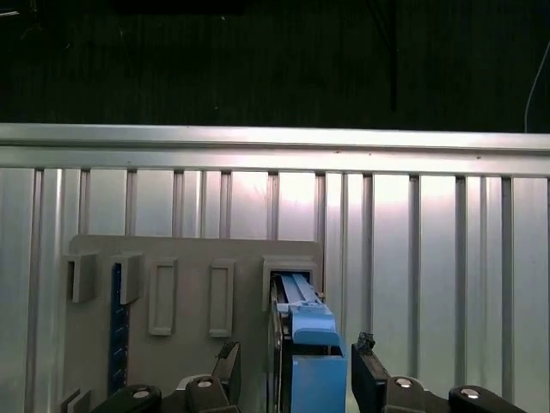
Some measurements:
Q1. From where the camera is, is pixel x=79, y=32 the more distant one compared to pixel x=201, y=361?
A1. Yes.

Q2. Which is further off, pixel x=243, y=109 or pixel x=319, y=233?
A2. That's pixel x=243, y=109.

Q3. Work out how far pixel x=148, y=391 is from pixel x=243, y=109.
A3. Straight line: 108.0 cm.

Q4. how far apart pixel x=79, y=32 and pixel x=341, y=382
A4. Around 137.3 cm, point to point.

Q5. Estimate the true distance between pixel x=319, y=233 and pixel x=256, y=120.
A5. I get 88.7 cm.

Q6. From this vantage point, how far off is pixel x=148, y=391?
A6. About 10.2 cm.

Q7. Distance of pixel x=256, y=120 from the lens?
A7. The depth is 110.8 cm.

